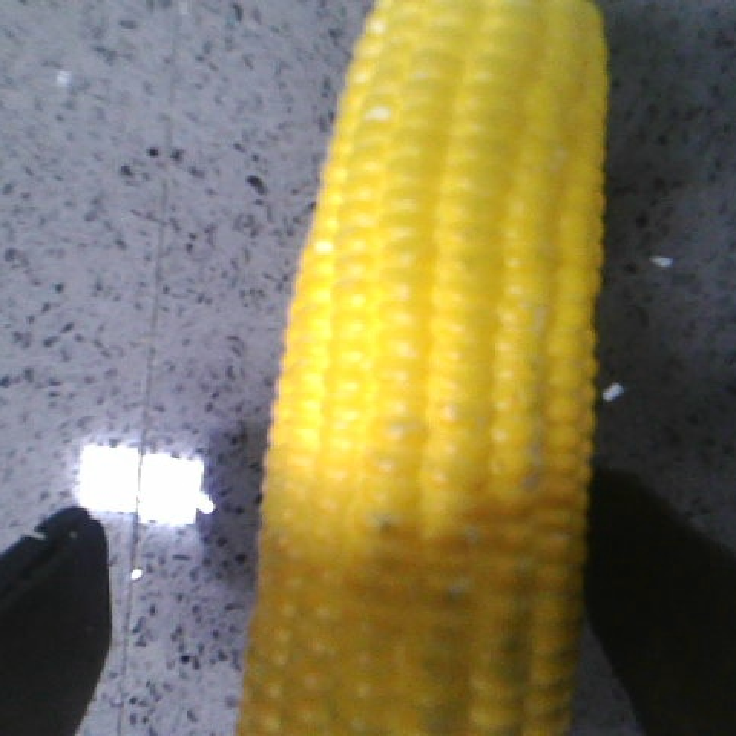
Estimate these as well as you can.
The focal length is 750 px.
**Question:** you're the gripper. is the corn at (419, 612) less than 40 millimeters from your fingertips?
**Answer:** yes

